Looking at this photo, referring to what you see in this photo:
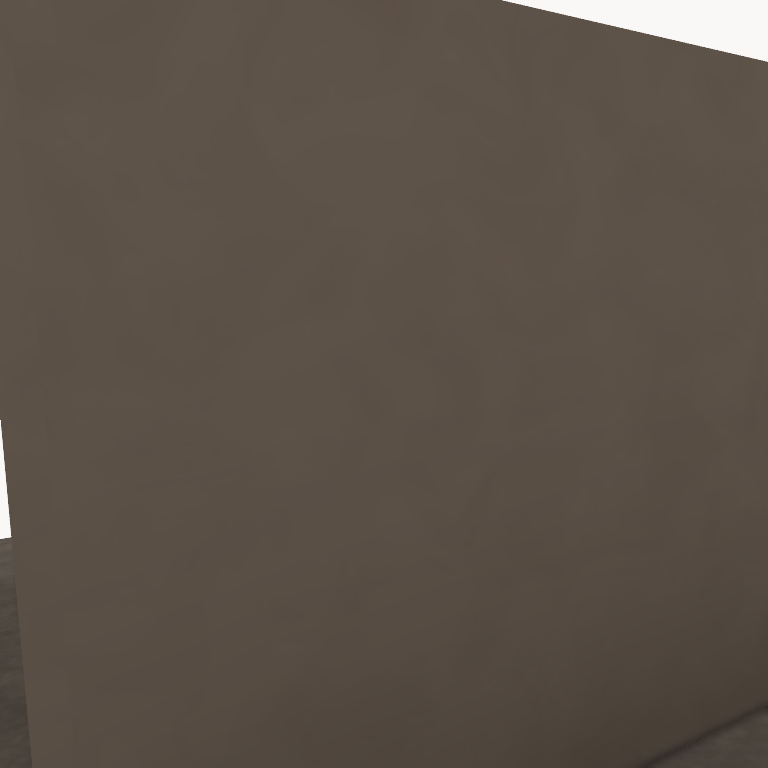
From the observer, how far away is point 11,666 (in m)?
3.32

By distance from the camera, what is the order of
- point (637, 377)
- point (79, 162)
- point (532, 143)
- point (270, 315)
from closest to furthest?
point (79, 162)
point (270, 315)
point (532, 143)
point (637, 377)

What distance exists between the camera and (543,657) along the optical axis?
207.6 cm

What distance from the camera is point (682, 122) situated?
229.8 centimetres

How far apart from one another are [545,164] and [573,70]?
0.31 metres

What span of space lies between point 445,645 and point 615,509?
72.0 cm

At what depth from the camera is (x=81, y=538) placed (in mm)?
1453

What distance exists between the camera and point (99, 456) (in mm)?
1465

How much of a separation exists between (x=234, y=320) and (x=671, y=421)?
1.52 metres

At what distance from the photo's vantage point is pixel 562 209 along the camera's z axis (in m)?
2.06

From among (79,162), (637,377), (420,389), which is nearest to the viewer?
(79,162)

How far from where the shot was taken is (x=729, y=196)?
2425 millimetres

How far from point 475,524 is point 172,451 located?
0.87 m

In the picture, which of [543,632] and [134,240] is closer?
[134,240]

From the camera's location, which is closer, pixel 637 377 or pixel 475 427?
pixel 475 427

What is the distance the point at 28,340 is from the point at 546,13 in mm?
1670

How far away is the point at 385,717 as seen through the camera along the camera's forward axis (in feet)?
5.97

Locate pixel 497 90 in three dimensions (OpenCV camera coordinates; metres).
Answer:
(0.319, -0.824, 1.933)

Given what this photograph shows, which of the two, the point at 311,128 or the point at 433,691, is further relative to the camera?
the point at 433,691

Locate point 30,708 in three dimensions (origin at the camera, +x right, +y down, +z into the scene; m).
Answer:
(-0.727, 0.668, 1.417)

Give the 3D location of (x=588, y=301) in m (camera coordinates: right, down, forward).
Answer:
(0.630, -0.254, 2.121)

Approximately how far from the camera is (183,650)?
1.56 metres

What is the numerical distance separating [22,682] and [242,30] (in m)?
2.99
